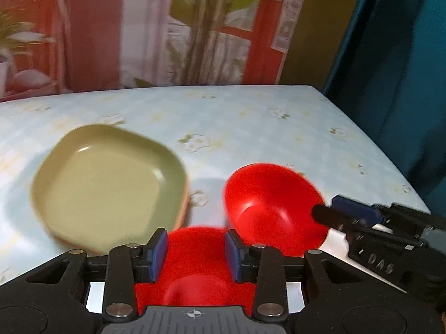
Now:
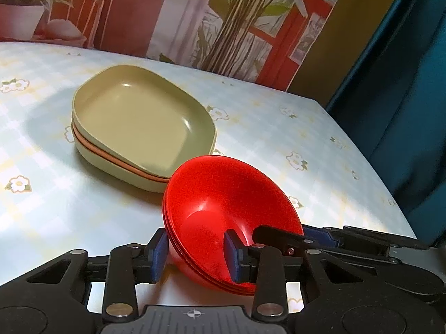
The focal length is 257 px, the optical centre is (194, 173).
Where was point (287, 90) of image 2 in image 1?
[278, 82]
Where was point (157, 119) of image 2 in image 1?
[127, 175]
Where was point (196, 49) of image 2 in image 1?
[170, 63]
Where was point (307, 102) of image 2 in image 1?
[301, 90]
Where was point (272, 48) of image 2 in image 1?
[251, 43]
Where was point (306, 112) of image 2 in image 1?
[300, 105]
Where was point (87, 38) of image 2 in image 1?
[57, 82]
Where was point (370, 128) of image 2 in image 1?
[372, 107]
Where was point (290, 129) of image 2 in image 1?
[283, 135]
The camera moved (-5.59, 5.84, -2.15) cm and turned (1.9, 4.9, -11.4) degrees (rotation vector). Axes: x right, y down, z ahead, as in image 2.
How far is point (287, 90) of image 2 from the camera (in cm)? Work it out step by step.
Match in image 1: (278, 82)
Lens distortion: too large to triangulate
Depth by eye ≈ 66.7 cm
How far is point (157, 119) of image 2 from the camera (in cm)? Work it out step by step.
Match in image 1: (127, 175)
Lens distortion: small
Corrected for the turn = (127, 175) rotated by (-1.9, -4.9, 11.4) degrees = (103, 168)
Shift in x = 103 - 157 = -54 px
Pixels from centre = 103 - 194 = -91 px
Depth = (focal length · move right - pixels from centre · move ahead) / shift = (257 · (-5.59) - (-91) · (-2.15)) / (-54) = (-1436.63 - 195.65) / (-54) = -1632.28 / (-54) = 30.2 cm
